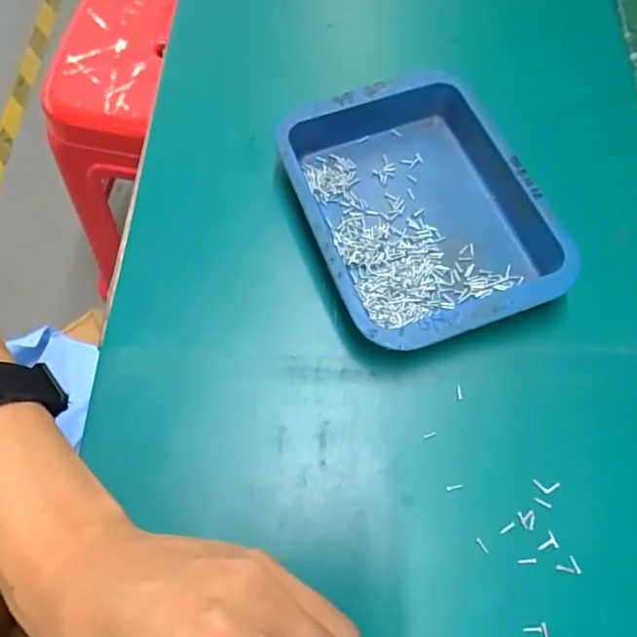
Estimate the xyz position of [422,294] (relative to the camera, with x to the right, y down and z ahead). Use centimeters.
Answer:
(5.4, -1.2, 29.1)

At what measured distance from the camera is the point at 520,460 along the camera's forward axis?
0.866 ft

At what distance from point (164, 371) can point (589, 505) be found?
0.694 ft

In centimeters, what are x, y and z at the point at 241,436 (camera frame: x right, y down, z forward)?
(-3.7, 5.7, 26.7)

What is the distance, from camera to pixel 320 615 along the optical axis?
0.196 meters

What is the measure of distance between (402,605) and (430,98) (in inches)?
10.68

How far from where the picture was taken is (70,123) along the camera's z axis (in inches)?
27.00

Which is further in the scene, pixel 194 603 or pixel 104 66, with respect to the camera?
pixel 104 66

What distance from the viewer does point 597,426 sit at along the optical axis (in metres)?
0.270

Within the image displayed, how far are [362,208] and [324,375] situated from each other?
0.099 metres

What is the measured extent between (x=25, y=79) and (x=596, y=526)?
55.74 inches

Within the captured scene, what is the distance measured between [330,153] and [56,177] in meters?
1.168

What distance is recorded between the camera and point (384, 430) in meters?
0.268

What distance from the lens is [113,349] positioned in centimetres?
28.0

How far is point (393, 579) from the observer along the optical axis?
24.4 cm

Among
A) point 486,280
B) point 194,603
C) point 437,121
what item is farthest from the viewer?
point 437,121

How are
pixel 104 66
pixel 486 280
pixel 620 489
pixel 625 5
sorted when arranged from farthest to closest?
pixel 104 66 → pixel 625 5 → pixel 486 280 → pixel 620 489

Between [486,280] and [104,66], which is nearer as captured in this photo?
[486,280]

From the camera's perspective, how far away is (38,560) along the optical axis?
0.659ft

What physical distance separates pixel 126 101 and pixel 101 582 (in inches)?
25.08

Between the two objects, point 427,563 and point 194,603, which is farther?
point 427,563

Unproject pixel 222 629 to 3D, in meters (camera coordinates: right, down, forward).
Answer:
(-0.029, 0.094, 0.168)

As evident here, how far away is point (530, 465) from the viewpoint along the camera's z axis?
0.263 meters
